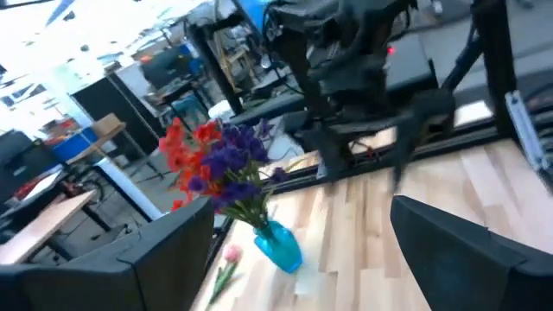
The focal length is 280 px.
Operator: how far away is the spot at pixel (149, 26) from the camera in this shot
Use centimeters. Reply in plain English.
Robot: Looking through the camera, the spot at pixel (149, 26) is about 482.4 centimeters away.
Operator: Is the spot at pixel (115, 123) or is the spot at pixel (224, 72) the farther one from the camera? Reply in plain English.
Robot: Comparing the spot at pixel (115, 123) with the spot at pixel (224, 72), the object at greater depth is the spot at pixel (115, 123).
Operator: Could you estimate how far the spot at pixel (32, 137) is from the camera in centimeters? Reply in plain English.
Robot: The photo places the spot at pixel (32, 137) at a depth of 276.5 centimeters.
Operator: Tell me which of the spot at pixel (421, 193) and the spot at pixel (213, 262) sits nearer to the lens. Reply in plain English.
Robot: Of the spot at pixel (421, 193) and the spot at pixel (213, 262), the one in front from the camera's view is the spot at pixel (421, 193).
